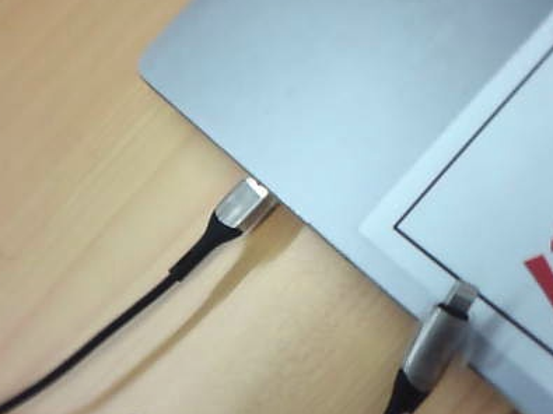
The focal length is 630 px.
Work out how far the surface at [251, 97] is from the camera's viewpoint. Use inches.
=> Roughly 8.6 in.
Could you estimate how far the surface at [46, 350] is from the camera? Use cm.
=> The surface at [46, 350] sits about 24.7 cm away.
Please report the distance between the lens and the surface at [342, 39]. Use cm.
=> 20.9 cm.
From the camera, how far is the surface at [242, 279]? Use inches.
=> 8.5 in from the camera.
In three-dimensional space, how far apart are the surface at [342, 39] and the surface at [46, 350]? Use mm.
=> It's about 158 mm.
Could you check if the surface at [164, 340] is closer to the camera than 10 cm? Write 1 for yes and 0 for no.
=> 0
